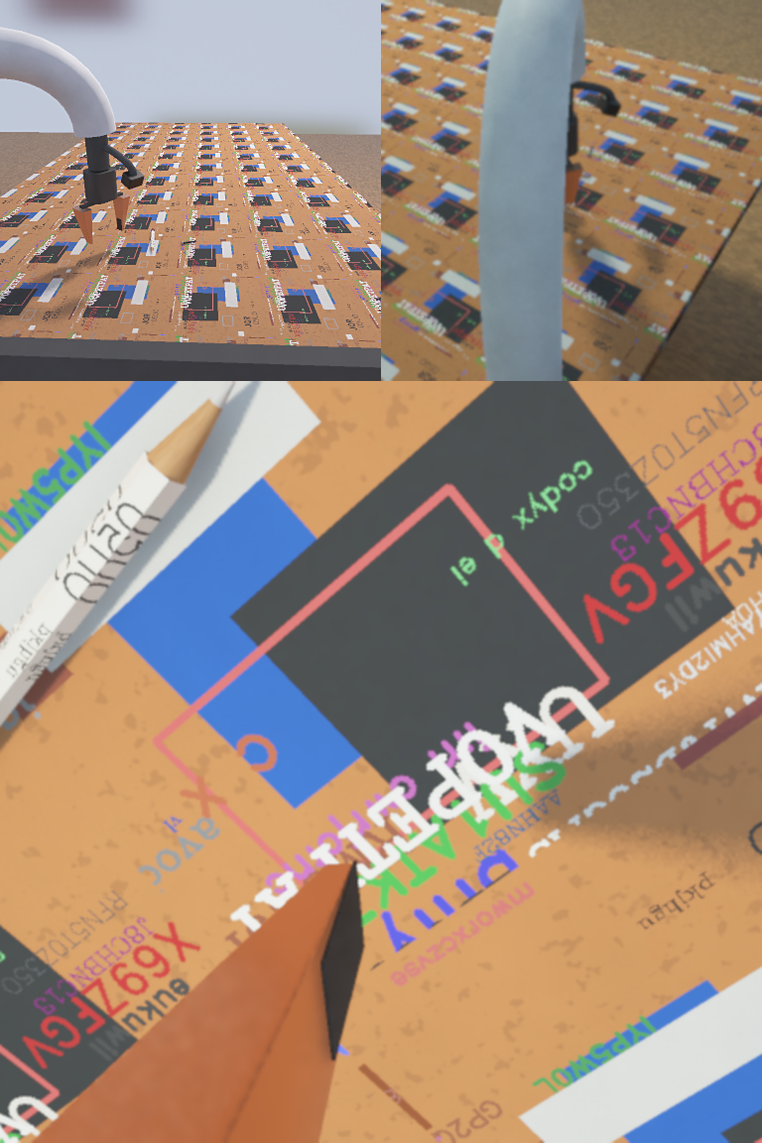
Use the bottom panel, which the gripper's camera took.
Operator: How far is the pencil from me, looking through this camera?
Robot: 7 inches.
Operator: If the end effector should aim straight at the pencil, what in-plane move is needed?
Robot: Left 4 inches / up 2 inches.
